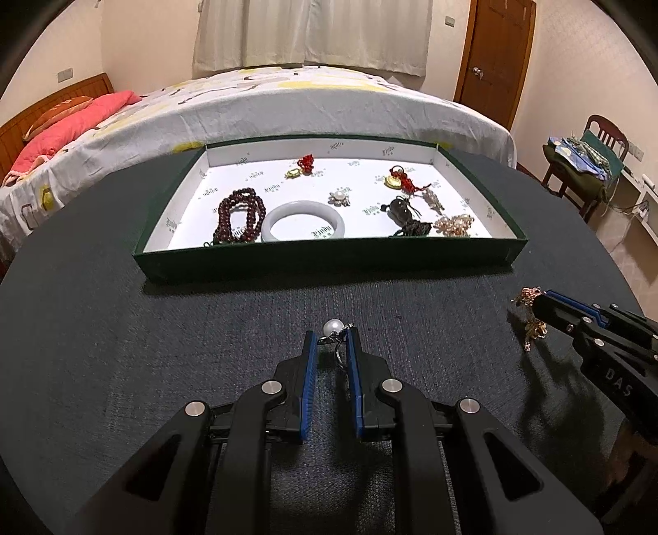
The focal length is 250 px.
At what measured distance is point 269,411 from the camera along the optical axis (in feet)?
0.225

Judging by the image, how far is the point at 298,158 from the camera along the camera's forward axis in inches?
12.09

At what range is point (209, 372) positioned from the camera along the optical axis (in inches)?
5.08

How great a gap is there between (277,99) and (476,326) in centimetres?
50.6

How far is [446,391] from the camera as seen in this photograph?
0.129 m

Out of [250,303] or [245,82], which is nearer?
[250,303]

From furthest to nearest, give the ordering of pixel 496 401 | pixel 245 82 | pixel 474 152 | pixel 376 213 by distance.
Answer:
1. pixel 245 82
2. pixel 474 152
3. pixel 376 213
4. pixel 496 401

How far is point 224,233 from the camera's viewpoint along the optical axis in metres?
0.193

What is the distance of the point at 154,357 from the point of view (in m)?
0.129

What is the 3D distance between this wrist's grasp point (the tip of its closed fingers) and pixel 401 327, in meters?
0.053

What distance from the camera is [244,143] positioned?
11.05 inches

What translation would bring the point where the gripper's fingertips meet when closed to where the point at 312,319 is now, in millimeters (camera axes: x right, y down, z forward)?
(-12, -7, 28)

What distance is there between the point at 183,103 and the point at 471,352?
71.6 cm

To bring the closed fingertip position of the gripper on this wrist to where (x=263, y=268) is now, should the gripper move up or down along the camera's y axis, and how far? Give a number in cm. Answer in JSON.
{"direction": "up", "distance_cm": 3.9}

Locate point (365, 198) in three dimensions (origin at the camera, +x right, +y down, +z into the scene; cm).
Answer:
(3.5, -8.0, 25.2)

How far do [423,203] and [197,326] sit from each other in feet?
0.807

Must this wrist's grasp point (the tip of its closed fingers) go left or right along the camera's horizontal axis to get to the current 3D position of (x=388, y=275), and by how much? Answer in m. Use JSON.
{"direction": "right", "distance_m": 0.042}

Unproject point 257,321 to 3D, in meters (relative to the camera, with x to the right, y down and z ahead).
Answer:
(-0.048, 0.029, 0.154)

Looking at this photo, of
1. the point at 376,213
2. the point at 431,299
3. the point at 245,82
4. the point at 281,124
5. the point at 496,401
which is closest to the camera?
the point at 496,401

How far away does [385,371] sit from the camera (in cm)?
8.6

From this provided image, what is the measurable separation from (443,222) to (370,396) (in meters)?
0.200

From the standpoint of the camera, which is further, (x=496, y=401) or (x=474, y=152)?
(x=474, y=152)

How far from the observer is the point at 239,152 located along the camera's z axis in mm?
288

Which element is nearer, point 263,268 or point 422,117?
point 263,268

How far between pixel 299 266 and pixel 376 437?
0.407 feet

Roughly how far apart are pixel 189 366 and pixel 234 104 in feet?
1.618

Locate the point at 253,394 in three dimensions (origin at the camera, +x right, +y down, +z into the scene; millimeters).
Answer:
(-25, 38, 71)
